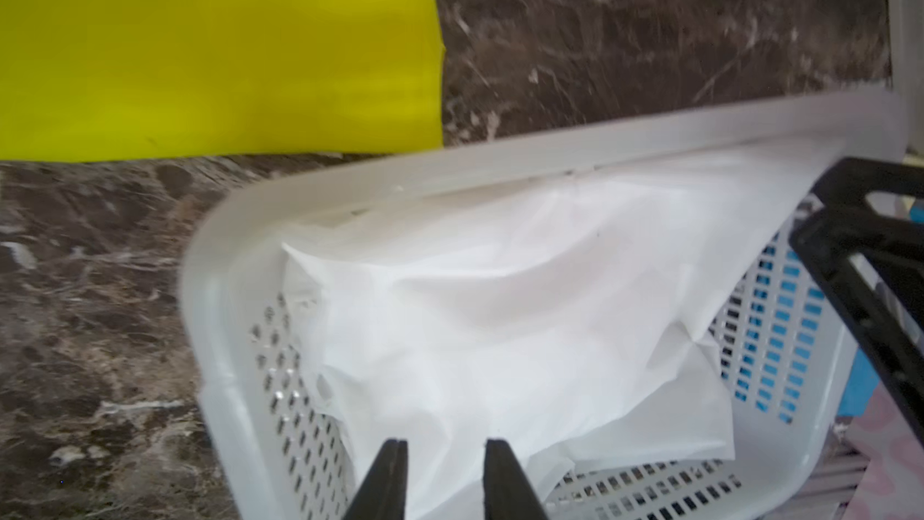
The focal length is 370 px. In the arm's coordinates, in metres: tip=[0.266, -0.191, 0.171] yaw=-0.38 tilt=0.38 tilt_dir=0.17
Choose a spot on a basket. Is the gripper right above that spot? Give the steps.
Basket: pixel (632, 518)
Spot straight below the gripper: (384, 300)
Gap right in the picture: about 0.167 m
Gap up in the picture: about -0.173 m
Picture right, in the arm's axes = (cos(yaw), sin(yaw)) = (cos(-0.38), sin(-0.38)) = (0.929, -0.371)
Picture up, in the arm's axes = (-sin(yaw), cos(yaw)) = (0.371, 0.929)
Move = gap right * picture right + gap up * picture up = 0.167 * (0.929, -0.371) + (-0.173) * (0.371, 0.929) = (0.091, -0.223) m
New position = tip + move = (0.266, -0.191) + (0.091, -0.223) = (0.357, -0.414) m
Length of the move = sqrt(0.091^2 + (-0.223)^2) = 0.241 m
Lined up (within 0.02 m)? 0.241 >= 0.02, so no
